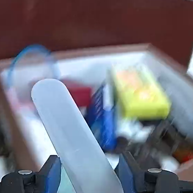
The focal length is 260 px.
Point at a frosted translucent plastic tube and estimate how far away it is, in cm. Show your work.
Position in the image: (74, 141)
Edges: (67, 174), (104, 153)
Span in pixels = sqrt((104 - 67)^2 + (174 - 153)^2) = 43 px
Real span ≈ 2.4 cm
Depth = focal length * real span / span in pixels = 260 * 2.4 / 43 = 14.5 cm
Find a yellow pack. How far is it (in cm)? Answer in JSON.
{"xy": [138, 91], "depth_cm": 36.7}
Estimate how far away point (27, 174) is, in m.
0.104
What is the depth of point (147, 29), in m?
0.490
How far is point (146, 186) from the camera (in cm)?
10.2
